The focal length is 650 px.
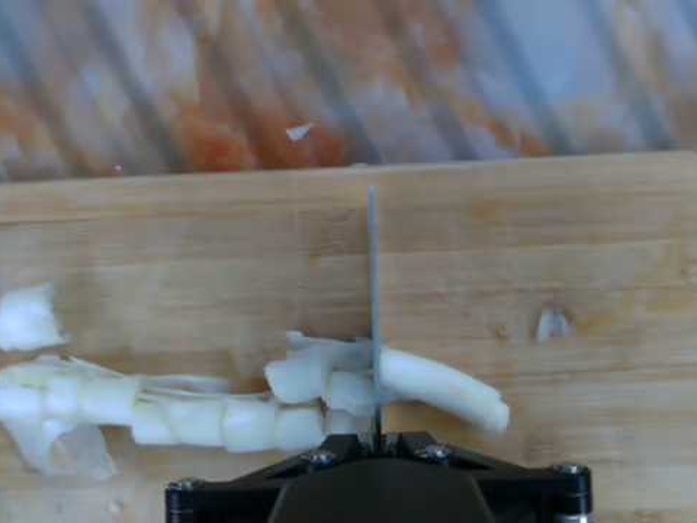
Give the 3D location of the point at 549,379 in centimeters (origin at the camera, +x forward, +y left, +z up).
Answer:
(29.1, -9.1, -5.3)

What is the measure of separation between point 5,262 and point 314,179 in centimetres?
14.5

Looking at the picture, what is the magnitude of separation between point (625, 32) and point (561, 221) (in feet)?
0.311

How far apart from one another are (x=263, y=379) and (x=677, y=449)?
190 millimetres

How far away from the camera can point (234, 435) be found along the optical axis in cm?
28.3

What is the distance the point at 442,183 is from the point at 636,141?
0.313 ft

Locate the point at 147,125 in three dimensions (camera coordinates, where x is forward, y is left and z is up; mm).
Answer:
(318, 95, 64)

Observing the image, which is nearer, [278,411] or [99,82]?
[278,411]

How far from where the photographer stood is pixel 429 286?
11.55 inches

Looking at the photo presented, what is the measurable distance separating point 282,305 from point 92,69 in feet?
0.473

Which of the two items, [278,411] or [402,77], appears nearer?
[278,411]

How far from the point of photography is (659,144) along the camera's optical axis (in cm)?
30.0

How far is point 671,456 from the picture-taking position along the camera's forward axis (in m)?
0.288

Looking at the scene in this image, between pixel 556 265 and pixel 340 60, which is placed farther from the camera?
pixel 340 60

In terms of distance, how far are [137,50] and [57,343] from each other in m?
0.141

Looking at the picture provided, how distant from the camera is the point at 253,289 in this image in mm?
300

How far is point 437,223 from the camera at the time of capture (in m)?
0.292

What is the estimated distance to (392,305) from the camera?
0.295m

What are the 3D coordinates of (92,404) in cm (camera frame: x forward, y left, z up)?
(28.6, 10.9, -6.1)

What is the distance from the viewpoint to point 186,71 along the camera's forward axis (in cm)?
31.6

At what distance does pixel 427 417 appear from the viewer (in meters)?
0.293
